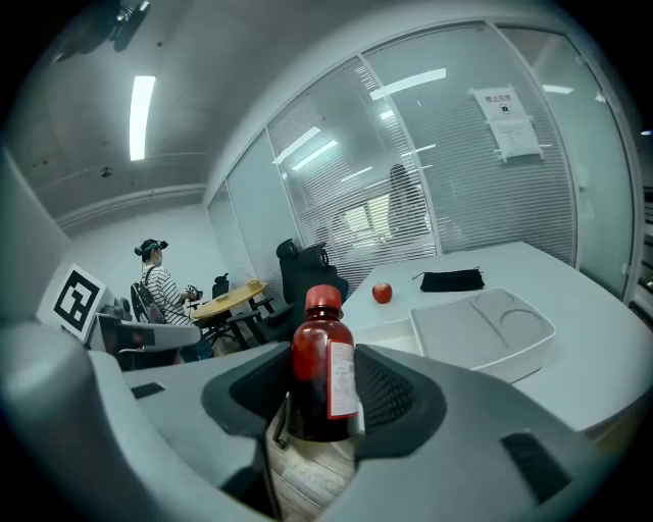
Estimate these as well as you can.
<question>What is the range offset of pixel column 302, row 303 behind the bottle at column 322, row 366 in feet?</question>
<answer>2.9</answer>
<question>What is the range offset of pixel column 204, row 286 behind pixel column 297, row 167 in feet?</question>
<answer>3.6</answer>
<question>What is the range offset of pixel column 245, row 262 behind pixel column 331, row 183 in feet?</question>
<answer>3.3</answer>
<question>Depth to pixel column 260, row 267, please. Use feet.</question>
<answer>6.2</answer>
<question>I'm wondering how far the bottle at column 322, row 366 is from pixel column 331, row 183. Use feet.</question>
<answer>4.0</answer>
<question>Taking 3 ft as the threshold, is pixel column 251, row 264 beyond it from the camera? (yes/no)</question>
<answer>yes</answer>
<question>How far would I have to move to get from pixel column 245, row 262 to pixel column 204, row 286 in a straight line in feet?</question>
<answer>3.5</answer>
